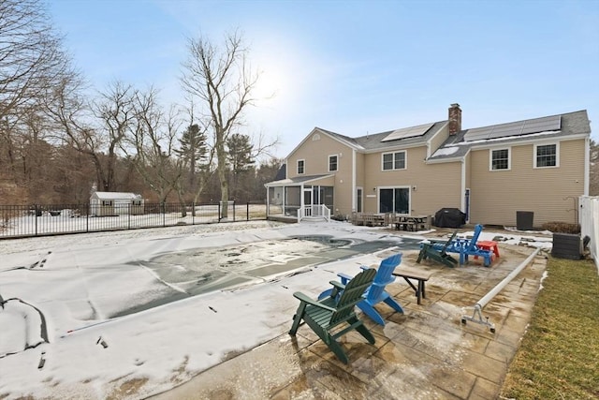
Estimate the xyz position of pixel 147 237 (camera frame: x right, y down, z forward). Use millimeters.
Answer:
(-6684, 1645, 11992)

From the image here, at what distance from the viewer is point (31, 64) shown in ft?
34.5

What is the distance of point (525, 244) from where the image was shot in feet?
33.1

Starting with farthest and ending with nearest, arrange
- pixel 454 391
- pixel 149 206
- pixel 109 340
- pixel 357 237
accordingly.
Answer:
pixel 149 206 > pixel 357 237 > pixel 109 340 > pixel 454 391

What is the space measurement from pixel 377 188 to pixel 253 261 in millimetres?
14040

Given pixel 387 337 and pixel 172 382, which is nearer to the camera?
pixel 172 382

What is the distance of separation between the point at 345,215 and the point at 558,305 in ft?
49.7

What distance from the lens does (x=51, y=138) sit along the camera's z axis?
72.2 feet

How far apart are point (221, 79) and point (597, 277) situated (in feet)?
78.7

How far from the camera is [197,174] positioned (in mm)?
48062

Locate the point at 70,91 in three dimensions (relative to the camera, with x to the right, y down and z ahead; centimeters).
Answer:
(-1280, -607, 1527)

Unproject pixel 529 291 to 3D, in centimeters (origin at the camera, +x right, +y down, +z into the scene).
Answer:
(436, 174, 518)

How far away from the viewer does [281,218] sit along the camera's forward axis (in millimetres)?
19703

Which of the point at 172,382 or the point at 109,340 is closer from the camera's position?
the point at 172,382

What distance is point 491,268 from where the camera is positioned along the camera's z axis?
6.91m

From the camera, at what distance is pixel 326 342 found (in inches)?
115

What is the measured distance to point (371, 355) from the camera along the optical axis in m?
3.08

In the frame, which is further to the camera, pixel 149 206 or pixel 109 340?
pixel 149 206

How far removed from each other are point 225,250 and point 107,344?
611cm

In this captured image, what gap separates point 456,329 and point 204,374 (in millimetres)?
3237

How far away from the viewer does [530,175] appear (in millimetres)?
14727

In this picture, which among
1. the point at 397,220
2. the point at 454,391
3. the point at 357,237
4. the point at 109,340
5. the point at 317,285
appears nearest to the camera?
the point at 454,391

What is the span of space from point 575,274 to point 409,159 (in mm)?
12758
